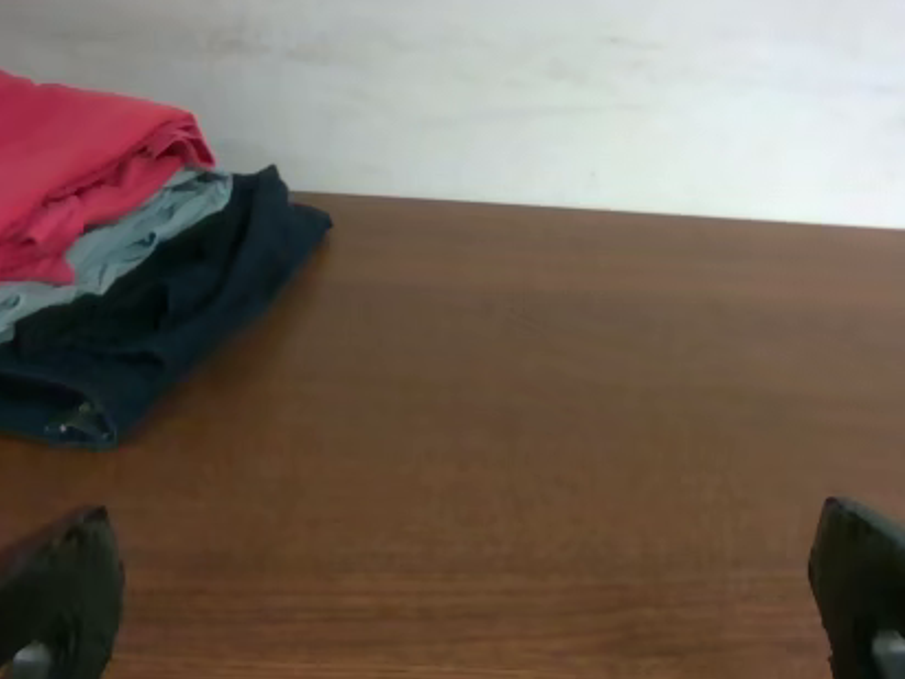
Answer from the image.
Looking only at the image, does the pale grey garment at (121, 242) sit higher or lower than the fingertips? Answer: Higher.
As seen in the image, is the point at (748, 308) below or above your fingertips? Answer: Above.
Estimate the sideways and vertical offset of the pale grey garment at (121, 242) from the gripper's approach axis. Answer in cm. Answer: Left 20.0 cm / down 8.3 cm.
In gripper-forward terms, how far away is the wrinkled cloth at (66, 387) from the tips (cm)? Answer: 20.7 cm.
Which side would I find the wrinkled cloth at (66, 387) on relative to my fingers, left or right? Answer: Left.
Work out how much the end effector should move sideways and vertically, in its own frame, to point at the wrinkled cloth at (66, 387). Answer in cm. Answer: Left 19.1 cm / down 11.7 cm.
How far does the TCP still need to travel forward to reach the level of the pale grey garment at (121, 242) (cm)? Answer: 30.3 cm.
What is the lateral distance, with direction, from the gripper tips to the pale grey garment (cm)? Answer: Left 20.0 cm.
